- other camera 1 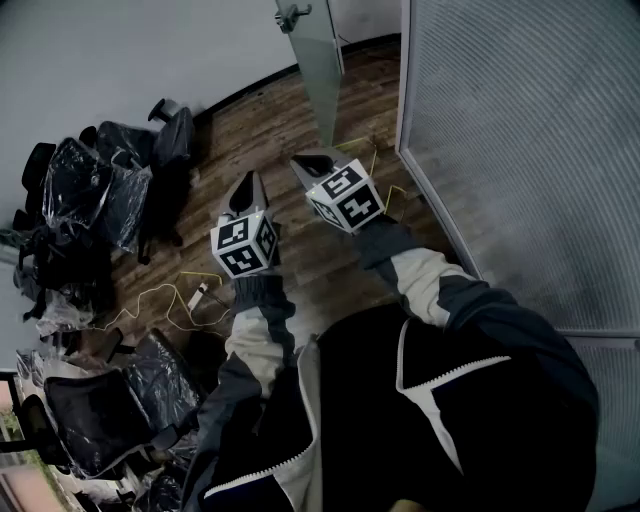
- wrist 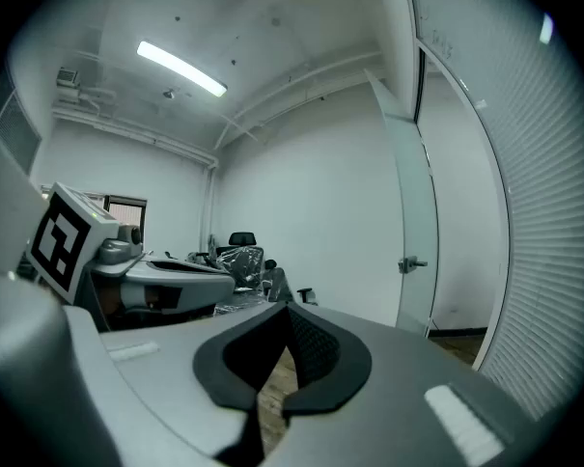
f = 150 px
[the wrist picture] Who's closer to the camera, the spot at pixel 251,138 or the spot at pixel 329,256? the spot at pixel 329,256
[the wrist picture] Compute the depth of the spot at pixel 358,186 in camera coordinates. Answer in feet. 4.8 ft
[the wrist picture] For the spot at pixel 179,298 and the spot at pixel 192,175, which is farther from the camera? the spot at pixel 192,175
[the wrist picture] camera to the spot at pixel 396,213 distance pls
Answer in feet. 4.0 ft
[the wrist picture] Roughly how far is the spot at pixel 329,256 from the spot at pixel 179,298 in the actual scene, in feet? 5.2 ft
